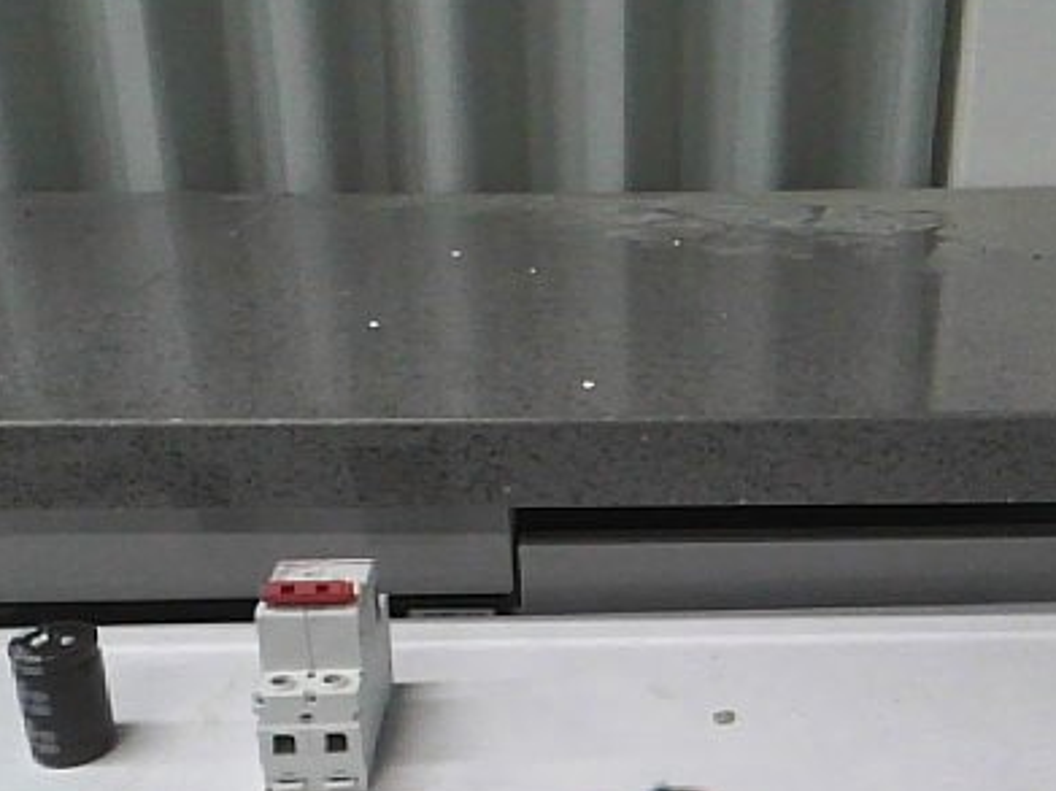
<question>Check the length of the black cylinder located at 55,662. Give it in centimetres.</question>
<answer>Maybe 5.1 cm.</answer>
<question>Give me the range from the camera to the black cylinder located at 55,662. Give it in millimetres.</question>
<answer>Looks like 457 mm.</answer>
